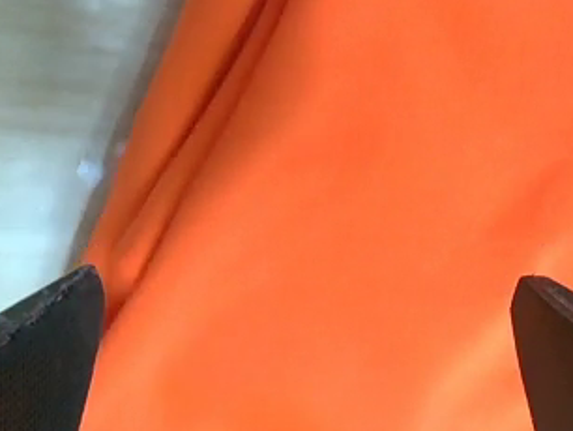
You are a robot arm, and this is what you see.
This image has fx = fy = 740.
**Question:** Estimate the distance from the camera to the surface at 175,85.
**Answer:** about 190 millimetres

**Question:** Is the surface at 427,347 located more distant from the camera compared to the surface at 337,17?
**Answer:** yes

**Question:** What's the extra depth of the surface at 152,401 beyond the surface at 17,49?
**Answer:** about 36 millimetres

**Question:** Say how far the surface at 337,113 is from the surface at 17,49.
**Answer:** about 81 millimetres

